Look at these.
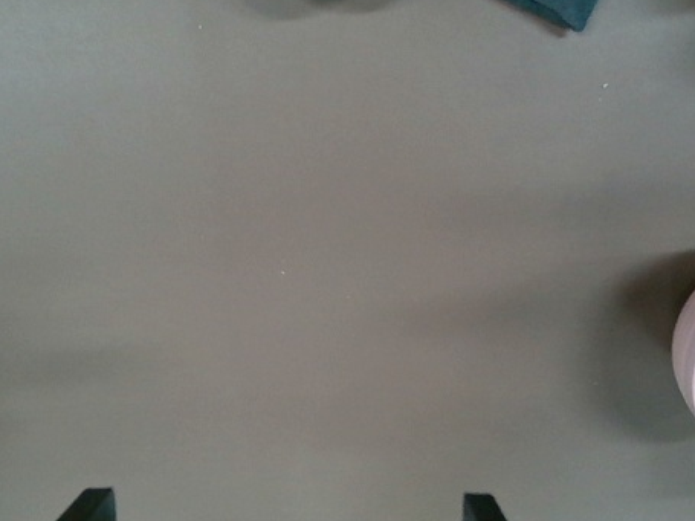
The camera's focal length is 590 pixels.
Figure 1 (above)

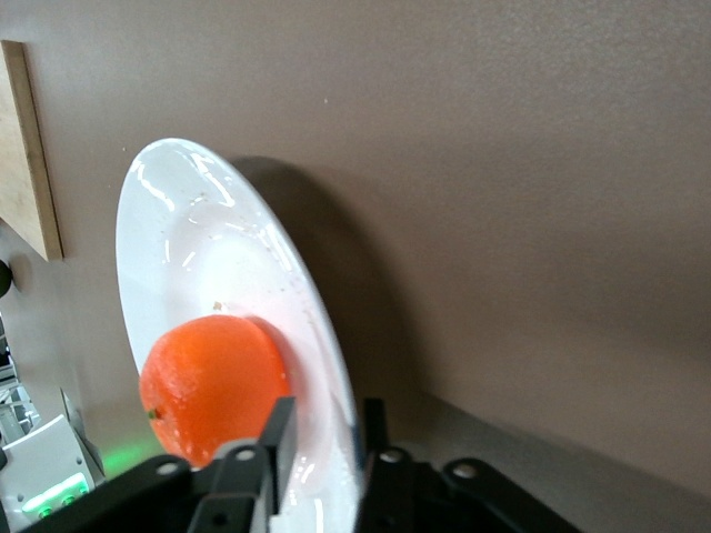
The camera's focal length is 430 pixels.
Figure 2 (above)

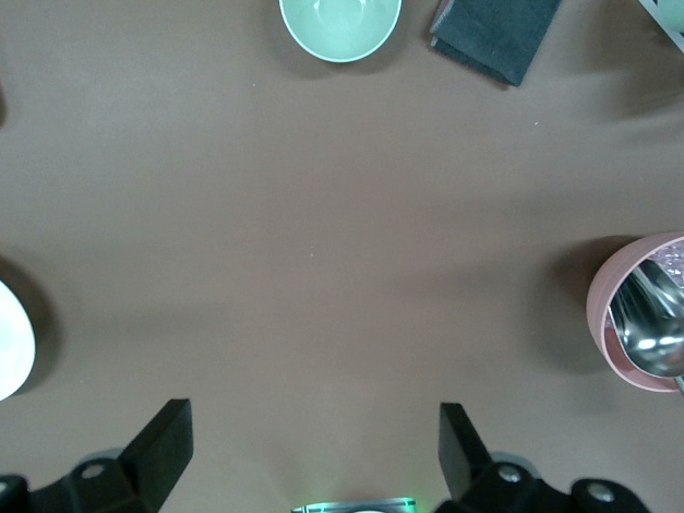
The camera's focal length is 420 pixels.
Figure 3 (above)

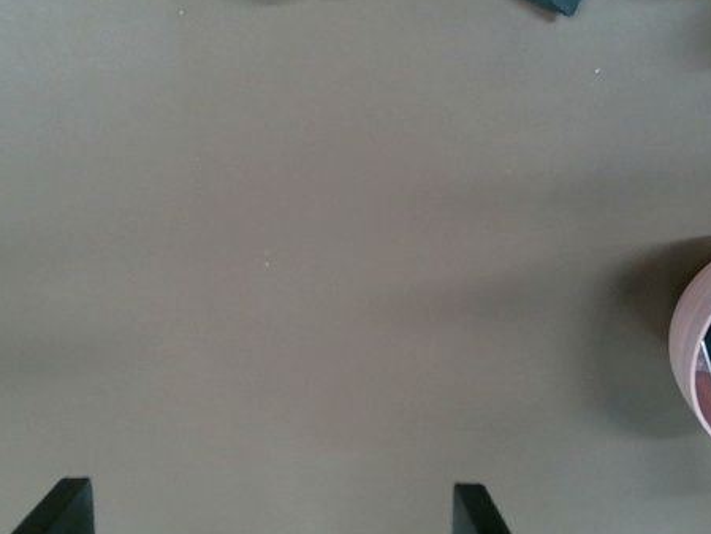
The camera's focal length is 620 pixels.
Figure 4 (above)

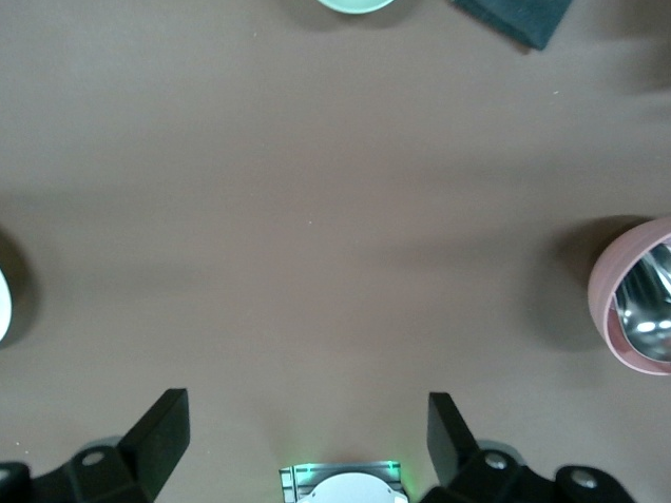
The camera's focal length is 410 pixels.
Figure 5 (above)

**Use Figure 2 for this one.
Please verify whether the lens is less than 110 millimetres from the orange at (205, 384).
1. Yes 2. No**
2.

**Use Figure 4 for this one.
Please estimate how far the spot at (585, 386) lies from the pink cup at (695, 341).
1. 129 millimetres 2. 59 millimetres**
1.

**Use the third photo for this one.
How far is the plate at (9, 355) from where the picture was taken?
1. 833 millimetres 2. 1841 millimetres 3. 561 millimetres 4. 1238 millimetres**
3.

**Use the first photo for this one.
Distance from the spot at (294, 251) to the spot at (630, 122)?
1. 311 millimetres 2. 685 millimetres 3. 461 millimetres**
1.

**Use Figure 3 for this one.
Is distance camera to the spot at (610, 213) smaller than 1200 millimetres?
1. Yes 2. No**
1.

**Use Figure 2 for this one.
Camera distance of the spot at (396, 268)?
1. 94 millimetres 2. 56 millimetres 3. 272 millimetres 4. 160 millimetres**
4.

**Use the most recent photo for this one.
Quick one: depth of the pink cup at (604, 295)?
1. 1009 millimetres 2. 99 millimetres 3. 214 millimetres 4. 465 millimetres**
4.

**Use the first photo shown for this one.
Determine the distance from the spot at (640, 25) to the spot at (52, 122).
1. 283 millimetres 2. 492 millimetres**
2.

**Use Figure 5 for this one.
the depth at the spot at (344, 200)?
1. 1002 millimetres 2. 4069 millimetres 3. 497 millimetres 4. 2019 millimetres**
3.

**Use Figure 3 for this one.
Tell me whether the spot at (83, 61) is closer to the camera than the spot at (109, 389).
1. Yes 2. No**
1.

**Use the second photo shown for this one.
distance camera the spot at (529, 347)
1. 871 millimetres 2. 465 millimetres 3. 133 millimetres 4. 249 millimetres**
3.

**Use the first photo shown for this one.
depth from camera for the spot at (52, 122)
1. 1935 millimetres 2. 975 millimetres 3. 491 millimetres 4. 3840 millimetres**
3.

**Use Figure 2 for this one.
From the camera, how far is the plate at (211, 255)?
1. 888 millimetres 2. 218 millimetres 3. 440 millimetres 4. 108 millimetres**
2.

